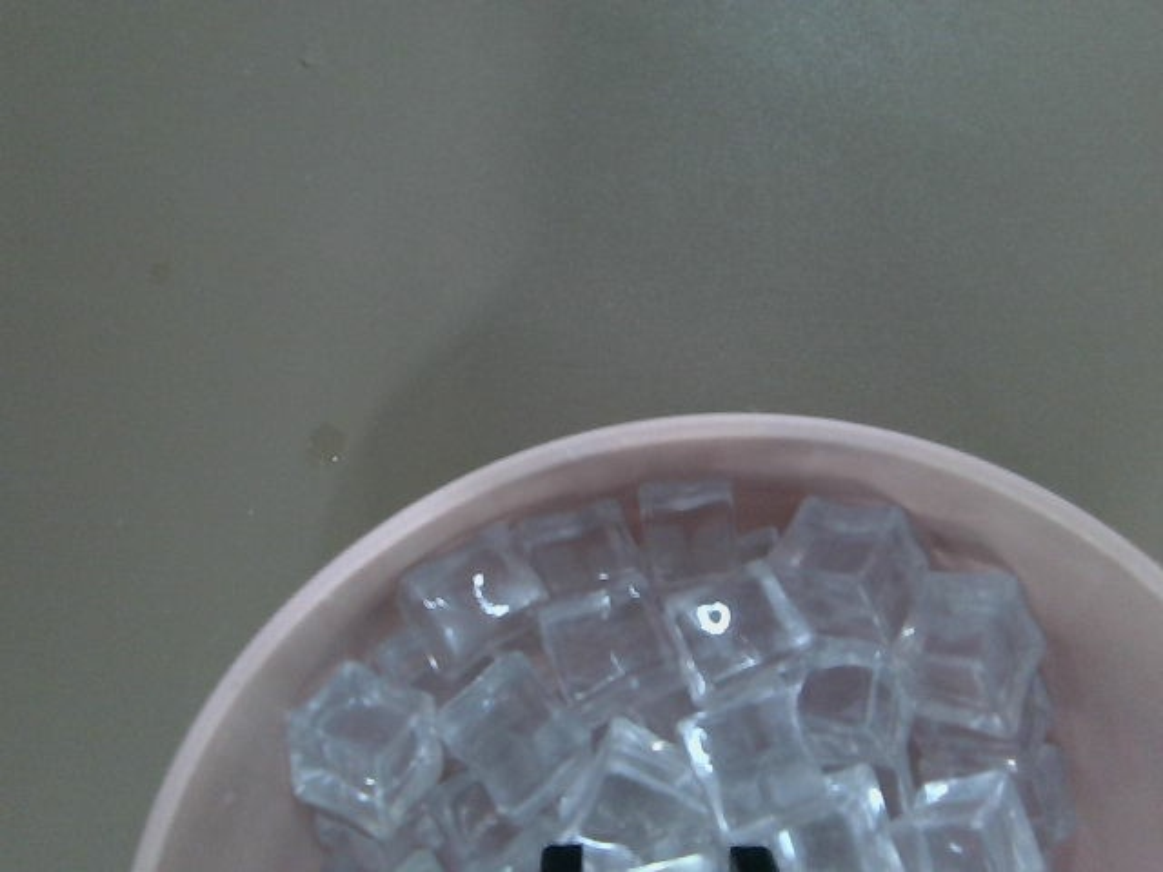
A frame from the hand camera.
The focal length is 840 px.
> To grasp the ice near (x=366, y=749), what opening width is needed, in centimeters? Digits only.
3.2
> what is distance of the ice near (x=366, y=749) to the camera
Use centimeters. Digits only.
17.0
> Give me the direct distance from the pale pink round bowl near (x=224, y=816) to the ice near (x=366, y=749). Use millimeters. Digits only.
28
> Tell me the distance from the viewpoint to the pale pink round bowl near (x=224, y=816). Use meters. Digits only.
0.155
